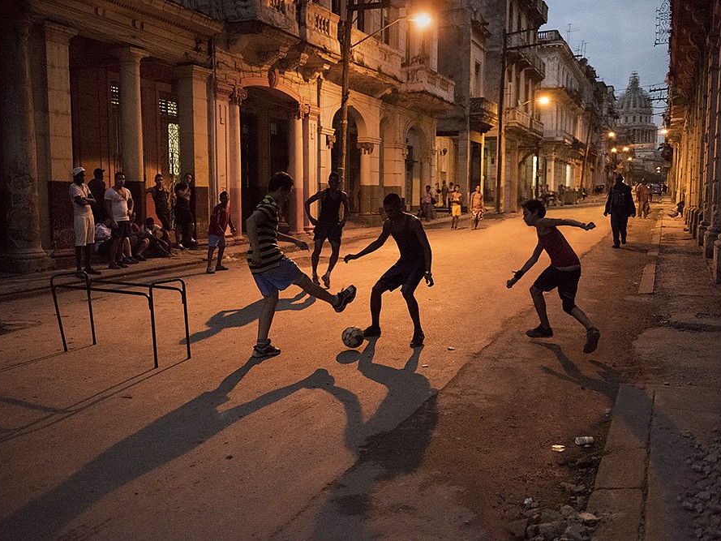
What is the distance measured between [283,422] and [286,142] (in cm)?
2077

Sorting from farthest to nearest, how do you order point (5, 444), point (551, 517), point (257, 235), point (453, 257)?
point (453, 257) → point (257, 235) → point (5, 444) → point (551, 517)

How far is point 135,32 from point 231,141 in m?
4.00

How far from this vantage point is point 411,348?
6684 mm

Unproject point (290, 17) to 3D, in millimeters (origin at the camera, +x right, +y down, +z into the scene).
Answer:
(-1926, -6980, 18017)

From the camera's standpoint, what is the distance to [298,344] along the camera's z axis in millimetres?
6798

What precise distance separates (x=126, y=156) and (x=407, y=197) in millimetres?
19645

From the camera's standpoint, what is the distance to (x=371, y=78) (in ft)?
74.7

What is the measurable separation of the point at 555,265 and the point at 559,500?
3496 millimetres

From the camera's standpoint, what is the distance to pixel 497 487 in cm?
367

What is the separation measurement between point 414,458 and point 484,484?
487 millimetres

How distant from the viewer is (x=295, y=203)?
20624 millimetres

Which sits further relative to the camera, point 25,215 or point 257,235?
point 25,215

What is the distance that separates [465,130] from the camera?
3679cm

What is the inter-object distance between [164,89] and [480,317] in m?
13.0

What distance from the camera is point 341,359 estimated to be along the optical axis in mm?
6240

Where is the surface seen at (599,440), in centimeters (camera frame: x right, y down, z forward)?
(159, 114, 441)

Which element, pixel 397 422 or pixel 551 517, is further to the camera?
pixel 397 422

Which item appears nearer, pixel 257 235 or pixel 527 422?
pixel 527 422

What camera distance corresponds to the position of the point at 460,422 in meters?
4.65

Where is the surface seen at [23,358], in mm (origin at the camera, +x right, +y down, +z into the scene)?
(-3210, 841, 6147)

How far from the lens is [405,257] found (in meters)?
6.86

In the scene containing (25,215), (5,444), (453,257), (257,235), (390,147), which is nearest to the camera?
(5,444)
